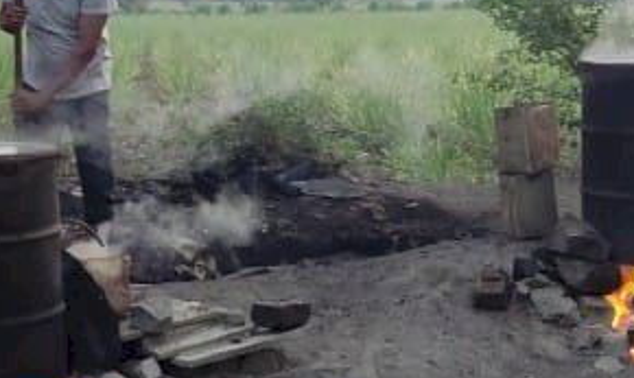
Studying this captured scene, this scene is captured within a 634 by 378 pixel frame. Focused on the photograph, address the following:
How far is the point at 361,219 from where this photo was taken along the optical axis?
9251 millimetres

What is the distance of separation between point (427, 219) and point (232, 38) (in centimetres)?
1803

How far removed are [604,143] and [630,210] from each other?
394 millimetres

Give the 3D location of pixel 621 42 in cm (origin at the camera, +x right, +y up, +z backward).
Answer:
(286, 137, -1271)

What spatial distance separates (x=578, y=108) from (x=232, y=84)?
453 cm

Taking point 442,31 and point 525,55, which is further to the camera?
point 442,31

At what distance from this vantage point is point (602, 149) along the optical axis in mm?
7364

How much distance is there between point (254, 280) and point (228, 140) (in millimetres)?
2791

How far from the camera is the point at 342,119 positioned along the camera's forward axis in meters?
15.0

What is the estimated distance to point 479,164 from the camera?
14.5m

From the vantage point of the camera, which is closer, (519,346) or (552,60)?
(519,346)

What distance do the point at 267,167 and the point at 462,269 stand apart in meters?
2.82

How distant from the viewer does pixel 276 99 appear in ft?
39.2

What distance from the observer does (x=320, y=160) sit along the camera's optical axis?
1040cm

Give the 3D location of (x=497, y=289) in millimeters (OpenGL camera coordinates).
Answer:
(957, -533, -7170)

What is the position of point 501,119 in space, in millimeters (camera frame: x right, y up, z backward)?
(1072, 405, -7866)

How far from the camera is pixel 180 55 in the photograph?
2169cm

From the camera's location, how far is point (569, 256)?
7402mm

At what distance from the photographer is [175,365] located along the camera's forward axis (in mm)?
6334

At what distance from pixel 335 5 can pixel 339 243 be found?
4213 centimetres

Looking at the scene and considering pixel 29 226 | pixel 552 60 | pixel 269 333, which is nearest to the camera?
pixel 29 226

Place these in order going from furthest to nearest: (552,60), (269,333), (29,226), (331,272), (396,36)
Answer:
1. (396,36)
2. (552,60)
3. (331,272)
4. (269,333)
5. (29,226)

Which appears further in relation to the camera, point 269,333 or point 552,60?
point 552,60
